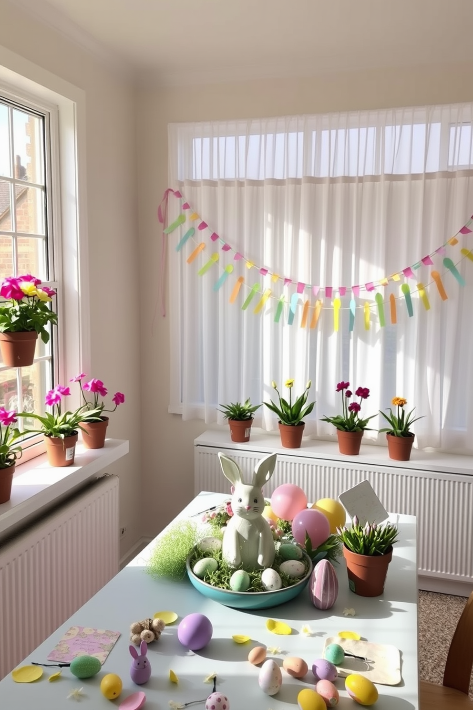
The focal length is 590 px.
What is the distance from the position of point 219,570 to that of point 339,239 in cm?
204

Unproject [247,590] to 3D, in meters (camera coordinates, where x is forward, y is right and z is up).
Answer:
(1.51, 0.03, -0.61)

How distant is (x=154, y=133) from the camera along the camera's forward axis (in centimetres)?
337

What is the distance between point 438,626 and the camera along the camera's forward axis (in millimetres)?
2803

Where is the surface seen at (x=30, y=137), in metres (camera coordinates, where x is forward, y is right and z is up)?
(2.63, -0.93, 0.98)

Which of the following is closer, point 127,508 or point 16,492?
point 16,492

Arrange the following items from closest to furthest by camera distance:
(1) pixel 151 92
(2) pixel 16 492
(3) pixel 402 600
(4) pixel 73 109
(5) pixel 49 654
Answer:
(5) pixel 49 654
(3) pixel 402 600
(2) pixel 16 492
(4) pixel 73 109
(1) pixel 151 92

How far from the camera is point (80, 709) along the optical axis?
3.89 feet

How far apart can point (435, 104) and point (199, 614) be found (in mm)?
2650

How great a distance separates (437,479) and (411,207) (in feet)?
4.57

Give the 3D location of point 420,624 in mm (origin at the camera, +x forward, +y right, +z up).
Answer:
(2834, 893, -1306)

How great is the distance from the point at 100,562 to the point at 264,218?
1.96 metres

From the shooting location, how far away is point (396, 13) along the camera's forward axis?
2.48 m

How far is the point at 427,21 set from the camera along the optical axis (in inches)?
100

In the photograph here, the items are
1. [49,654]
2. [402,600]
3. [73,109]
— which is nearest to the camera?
[49,654]

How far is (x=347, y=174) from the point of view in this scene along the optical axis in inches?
121

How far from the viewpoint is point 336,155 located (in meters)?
3.07

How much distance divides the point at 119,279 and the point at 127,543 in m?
1.55

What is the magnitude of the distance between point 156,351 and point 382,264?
1.41 metres

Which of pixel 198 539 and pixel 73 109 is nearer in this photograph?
pixel 198 539

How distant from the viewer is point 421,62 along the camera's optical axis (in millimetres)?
2922

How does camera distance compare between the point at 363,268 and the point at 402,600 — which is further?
the point at 363,268

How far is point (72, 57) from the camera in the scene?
272 centimetres
